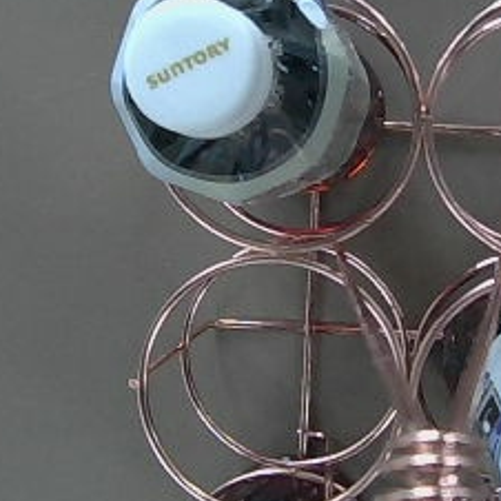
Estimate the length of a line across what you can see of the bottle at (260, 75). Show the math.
Actual size: about 6.3 cm
Endpoints: (129, 137), (346, 36)
Size in pixels = sqrt((346 - 129)^2 + (137 - 36)^2) = 239 px
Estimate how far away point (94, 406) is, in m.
0.446
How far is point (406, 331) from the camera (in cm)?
42.7
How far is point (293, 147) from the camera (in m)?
0.269
